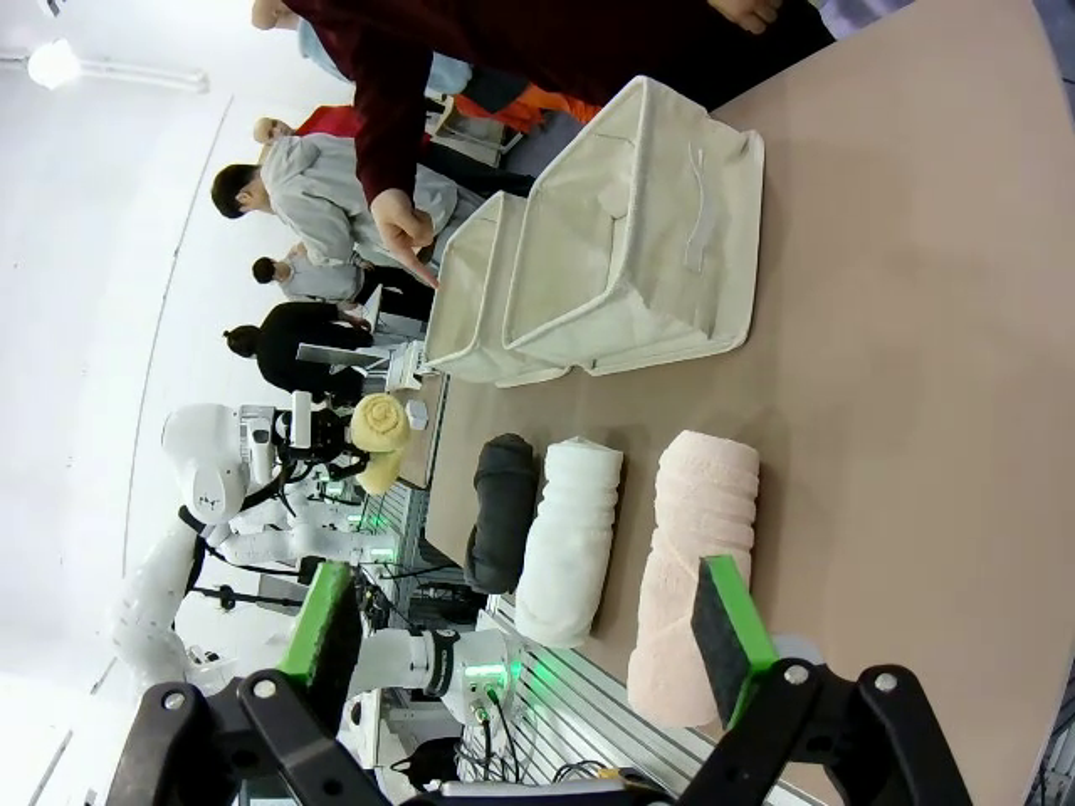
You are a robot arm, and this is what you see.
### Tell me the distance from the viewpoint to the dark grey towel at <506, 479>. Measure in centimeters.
77.9 centimeters

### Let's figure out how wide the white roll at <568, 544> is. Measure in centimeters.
8.1 centimeters

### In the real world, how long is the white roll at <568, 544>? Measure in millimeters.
211 millimeters

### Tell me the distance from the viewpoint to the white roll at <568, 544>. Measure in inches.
23.1 inches

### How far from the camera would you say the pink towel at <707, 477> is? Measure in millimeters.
429 millimeters

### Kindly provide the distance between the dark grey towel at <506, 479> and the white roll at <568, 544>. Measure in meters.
0.210 meters

